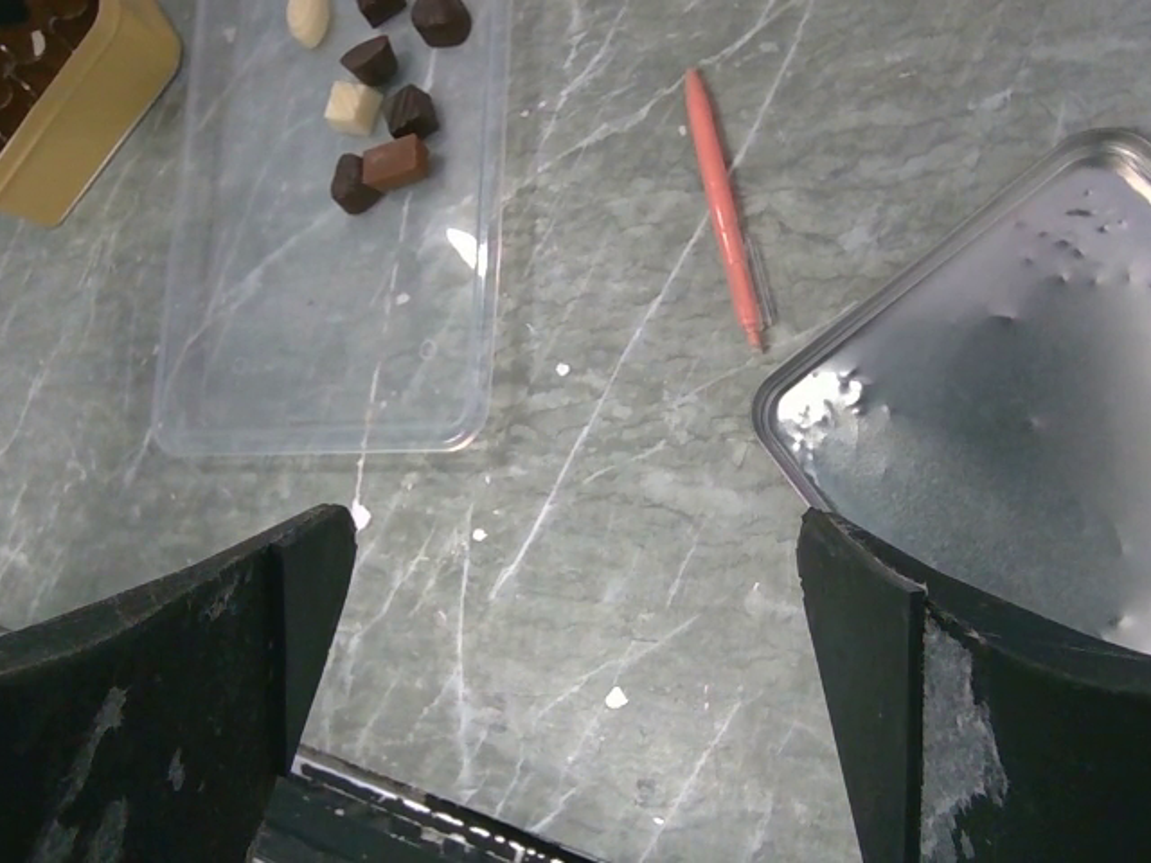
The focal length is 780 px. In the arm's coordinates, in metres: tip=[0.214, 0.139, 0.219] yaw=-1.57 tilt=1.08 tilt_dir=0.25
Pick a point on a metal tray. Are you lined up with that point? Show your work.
Metal tray: pixel (1063, 414)
Going straight down, the gripper lands at: (801, 539)
Gap right in the image ≈ 0.102 m
Gap up in the image ≈ 0.047 m
Image right, in the arm's axes = (cos(yaw), sin(yaw)) = (cos(-1.57), sin(-1.57)) = (0.001, -1.000)
Image up, in the arm's axes = (-sin(yaw), cos(yaw)) = (1.000, 0.001)
Move = gap right × image right + gap up × image up = 0.102 × (0.001, -1.000) + 0.047 × (1.000, 0.001) = (0.047, -0.102) m
Target = tip + move = (0.214, 0.139) + (0.047, -0.102) = (0.261, 0.037) m
Distance to move = √(0.047² + (-0.102)²) = 0.112 m
Lined up (within 0.02 m)? 0.112 ≥ 0.02, so no
